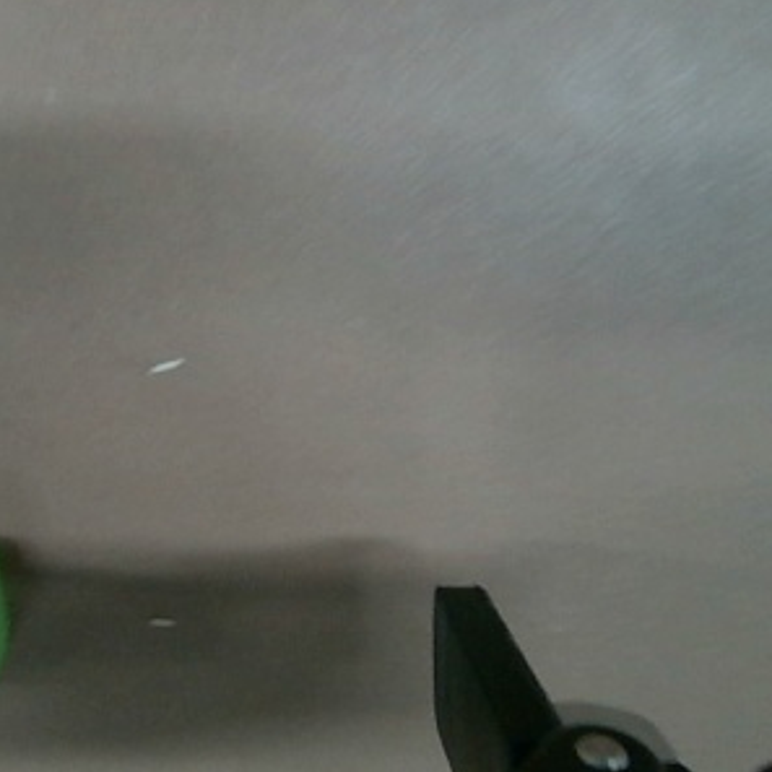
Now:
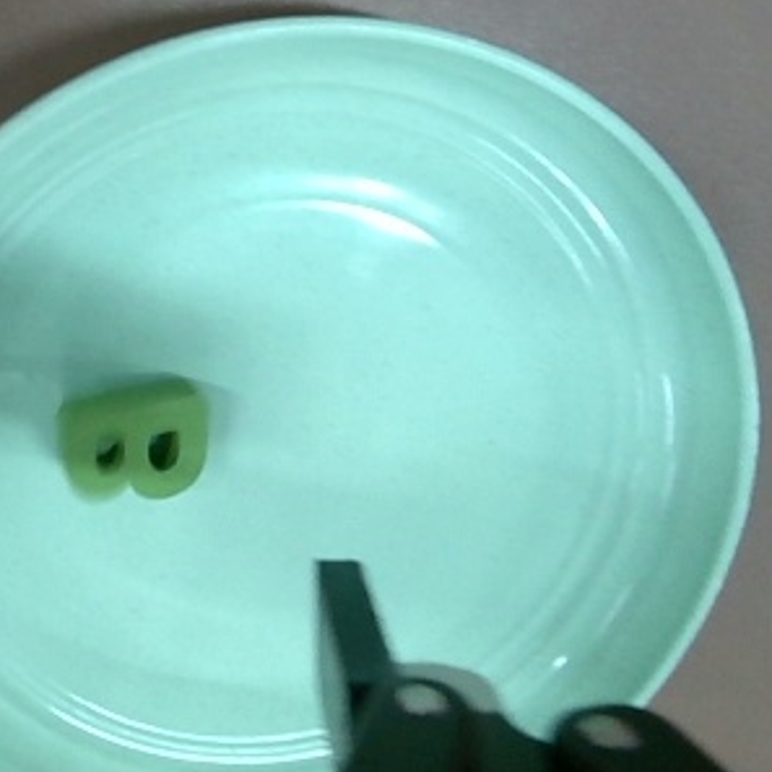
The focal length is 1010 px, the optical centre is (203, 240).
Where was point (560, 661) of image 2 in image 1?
out of view
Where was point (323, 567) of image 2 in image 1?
on the gripper
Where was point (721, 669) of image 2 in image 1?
out of view
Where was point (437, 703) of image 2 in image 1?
on the gripper
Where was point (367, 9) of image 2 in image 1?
out of view
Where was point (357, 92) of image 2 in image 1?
out of view
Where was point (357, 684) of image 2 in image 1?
on the gripper
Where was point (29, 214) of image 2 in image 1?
out of view
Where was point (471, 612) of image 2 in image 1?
out of view
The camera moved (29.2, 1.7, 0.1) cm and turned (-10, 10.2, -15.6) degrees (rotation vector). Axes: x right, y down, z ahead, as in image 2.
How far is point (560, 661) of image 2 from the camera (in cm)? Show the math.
In image 1: out of view, so can't triangulate
Depth by eye ≈ 23.5 cm
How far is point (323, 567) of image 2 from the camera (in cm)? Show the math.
In image 1: it moves with the camera, so can't triangulate
Depth by eye ≈ 15.2 cm
